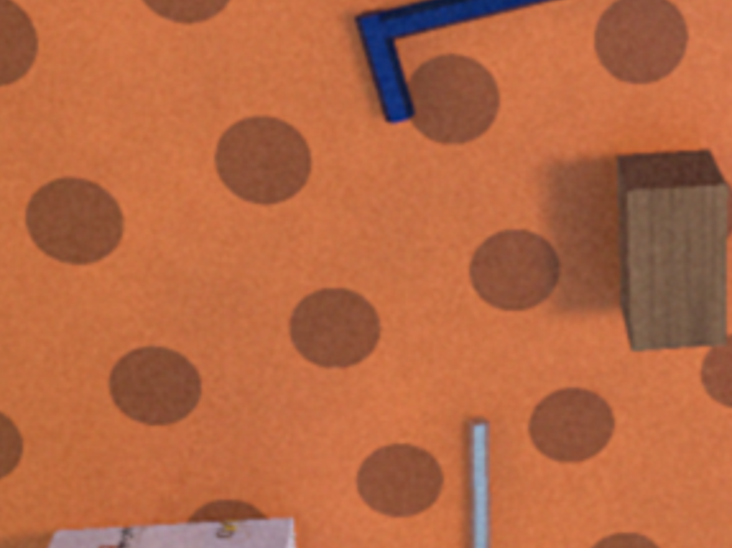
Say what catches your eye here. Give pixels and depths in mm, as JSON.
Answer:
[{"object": "block", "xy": [672, 251], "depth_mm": 362}, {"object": "hex key", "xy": [475, 6], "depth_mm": 359}]

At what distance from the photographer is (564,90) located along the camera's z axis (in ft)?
1.228

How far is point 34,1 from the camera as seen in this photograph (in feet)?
1.227

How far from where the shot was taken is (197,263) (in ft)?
1.320

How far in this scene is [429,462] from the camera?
0.425 meters
